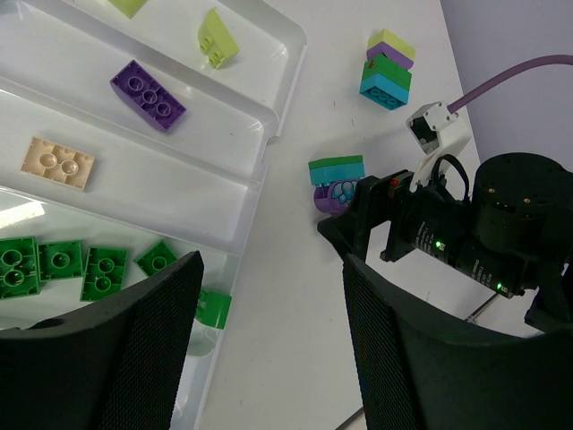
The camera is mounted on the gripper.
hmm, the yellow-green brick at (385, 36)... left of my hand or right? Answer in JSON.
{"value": "right"}

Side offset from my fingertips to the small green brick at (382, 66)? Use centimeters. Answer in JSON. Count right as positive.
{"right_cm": 13.3}

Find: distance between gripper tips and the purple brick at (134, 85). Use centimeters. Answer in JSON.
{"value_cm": 26.5}

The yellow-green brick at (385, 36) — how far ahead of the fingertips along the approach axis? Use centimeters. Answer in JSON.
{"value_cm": 41.6}

